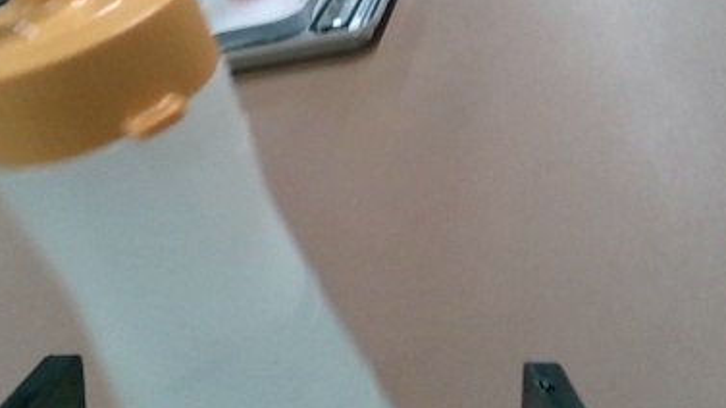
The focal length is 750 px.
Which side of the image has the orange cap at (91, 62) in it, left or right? left
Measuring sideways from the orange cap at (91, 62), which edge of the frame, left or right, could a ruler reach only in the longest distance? right
